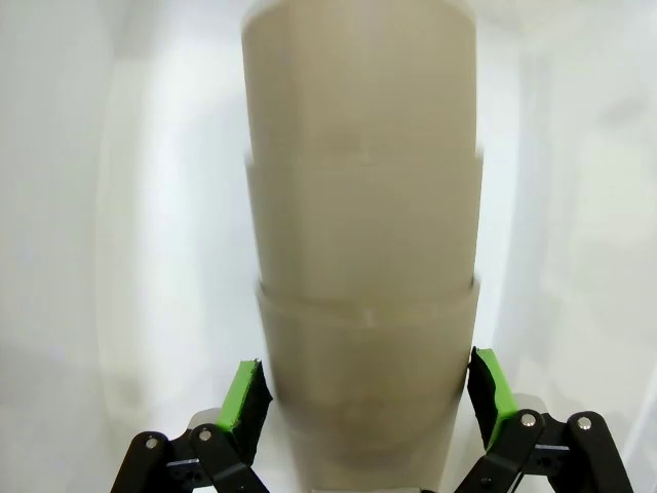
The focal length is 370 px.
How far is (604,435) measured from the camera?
7.1 cm

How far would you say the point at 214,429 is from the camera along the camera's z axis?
93mm

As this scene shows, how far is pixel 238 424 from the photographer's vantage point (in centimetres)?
10.0

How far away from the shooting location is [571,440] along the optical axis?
76 millimetres

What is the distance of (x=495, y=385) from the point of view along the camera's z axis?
0.340ft

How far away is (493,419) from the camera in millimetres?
95

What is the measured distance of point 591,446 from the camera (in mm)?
69

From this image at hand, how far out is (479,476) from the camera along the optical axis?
2.75 inches

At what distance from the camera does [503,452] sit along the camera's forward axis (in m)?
0.076
